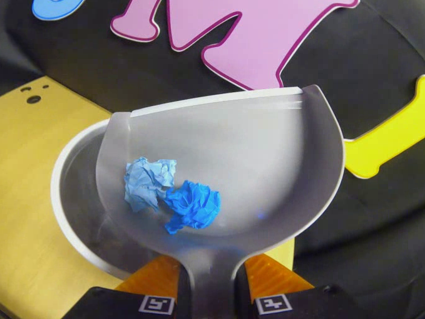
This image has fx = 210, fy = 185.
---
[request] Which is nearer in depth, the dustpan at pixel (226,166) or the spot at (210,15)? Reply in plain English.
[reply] the dustpan at pixel (226,166)
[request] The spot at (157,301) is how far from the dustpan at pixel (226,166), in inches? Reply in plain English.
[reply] I'd say 4.6 inches.
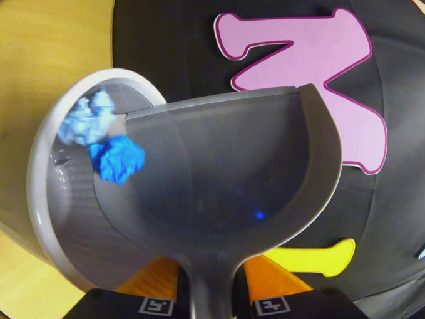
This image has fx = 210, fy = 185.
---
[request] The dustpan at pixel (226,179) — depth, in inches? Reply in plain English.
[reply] Estimated at 6.1 inches.
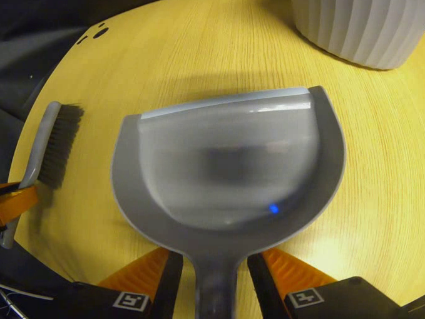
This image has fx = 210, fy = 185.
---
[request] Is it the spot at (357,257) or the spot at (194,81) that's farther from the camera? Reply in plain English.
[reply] The spot at (194,81) is more distant.
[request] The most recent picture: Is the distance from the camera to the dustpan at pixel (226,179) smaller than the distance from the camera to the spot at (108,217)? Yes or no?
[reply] yes
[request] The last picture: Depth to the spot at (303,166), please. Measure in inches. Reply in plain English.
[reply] Close to 6.3 inches.
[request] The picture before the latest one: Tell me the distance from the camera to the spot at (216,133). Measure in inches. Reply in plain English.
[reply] 6.4 inches or so.
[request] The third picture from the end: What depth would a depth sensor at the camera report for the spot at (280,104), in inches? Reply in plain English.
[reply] It's roughly 6.1 inches from the lens.
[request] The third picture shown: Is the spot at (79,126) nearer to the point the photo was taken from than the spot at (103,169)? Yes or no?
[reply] no
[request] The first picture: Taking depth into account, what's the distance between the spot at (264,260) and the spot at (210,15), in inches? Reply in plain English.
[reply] It comes to 14.1 inches.
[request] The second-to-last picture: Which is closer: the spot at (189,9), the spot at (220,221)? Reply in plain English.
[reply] Going with the spot at (220,221).
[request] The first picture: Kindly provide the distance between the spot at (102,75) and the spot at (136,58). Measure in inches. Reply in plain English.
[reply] They're about 5.6 inches apart.
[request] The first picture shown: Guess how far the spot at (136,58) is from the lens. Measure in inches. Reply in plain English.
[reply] That's 13.9 inches.
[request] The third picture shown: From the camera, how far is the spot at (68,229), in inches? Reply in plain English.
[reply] It's 8.2 inches away.
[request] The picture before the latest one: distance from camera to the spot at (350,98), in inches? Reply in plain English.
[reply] 11.5 inches, roughly.
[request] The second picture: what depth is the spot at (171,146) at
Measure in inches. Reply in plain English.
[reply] Approximately 6.6 inches.
